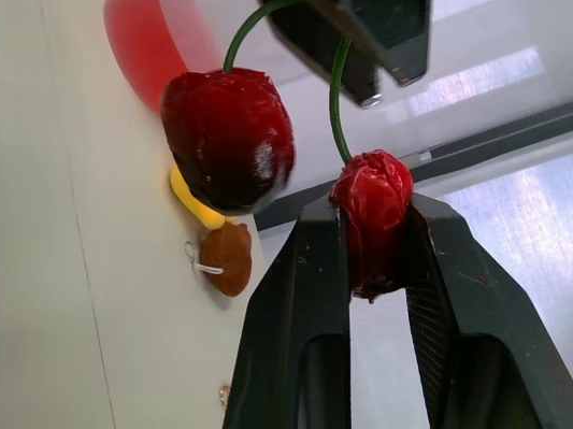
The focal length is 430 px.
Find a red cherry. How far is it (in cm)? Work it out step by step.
Location: (226, 119)
Edges: (204, 73), (260, 205)
Span in pixels = sqrt((260 - 204)^2 + (205 - 73)^2) = 143 px
Real span: about 2.9 cm
Depth = focal length * real span / span in pixels = 430 * 2.9 / 143 = 8.7 cm
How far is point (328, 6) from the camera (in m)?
0.076
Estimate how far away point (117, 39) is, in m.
0.421
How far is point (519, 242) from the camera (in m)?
0.762
